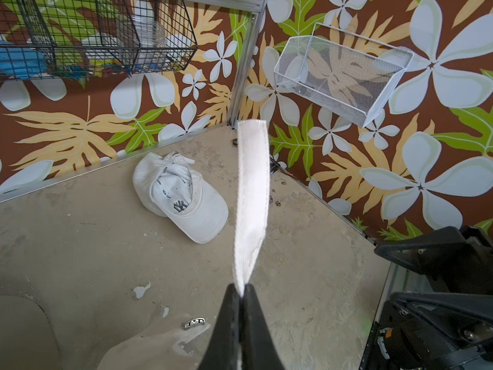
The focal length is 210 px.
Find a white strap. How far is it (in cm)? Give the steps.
Position in the image: (253, 143)
Edges: (249, 278), (254, 119)
Size in the image = √((254 - 249)² + (278 - 119)²) = 159 px
Actual size ≈ 7.2 cm
Distance = focal length · actual size / size in the image = 210 · 7.2 / 159 = 9.5 cm
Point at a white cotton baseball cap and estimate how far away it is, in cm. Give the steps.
Position in the image: (176, 194)
Edges: (139, 163), (225, 222)
Size in the image = √((225 - 139)² + (222 - 163)²) = 104 px
Actual size ≈ 25.9 cm
Distance = focal length · actual size / size in the image = 210 · 25.9 / 104 = 52.3 cm
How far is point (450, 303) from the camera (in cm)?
17.8
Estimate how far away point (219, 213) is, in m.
0.541
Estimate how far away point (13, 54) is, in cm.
28.0
